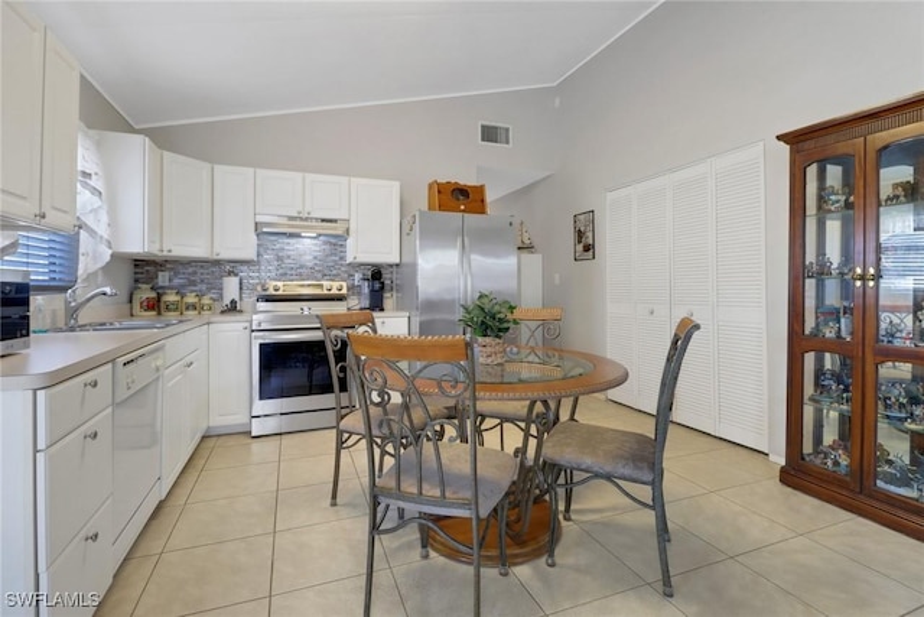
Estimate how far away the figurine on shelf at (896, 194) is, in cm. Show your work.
Endpoints: (883, 198), (914, 194)
Physical size ≈ 15.0 cm
Size in pixels = sqrt((914 - 883)^2 + (198 - 194)^2) = 31 px
Focal length ≈ 430 px
Distance from the camera = focal length * physical size / size in pixels = 430 * 15.0 / 31 = 208.1 cm
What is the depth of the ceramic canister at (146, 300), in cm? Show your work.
Endpoints: (144, 284), (144, 316)
Physical size ≈ 24.9 cm
Size in pixels = 316 - 284 = 32 px
Distance from the camera = focal length * physical size / size in pixels = 430 * 24.9 / 32 = 334.6 cm
